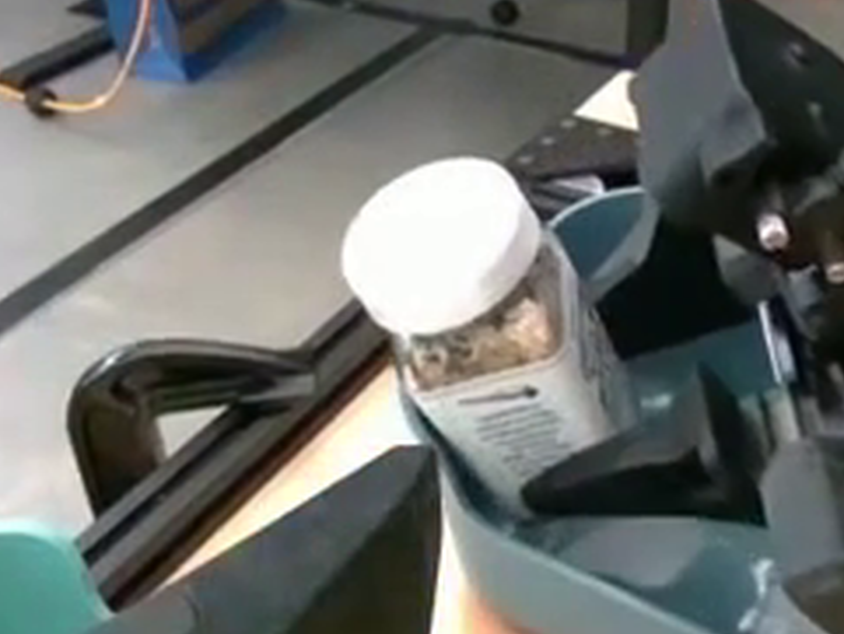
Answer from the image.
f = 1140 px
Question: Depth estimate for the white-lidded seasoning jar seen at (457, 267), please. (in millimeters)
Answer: 239 mm

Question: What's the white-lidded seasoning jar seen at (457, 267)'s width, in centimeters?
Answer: 4.6 cm

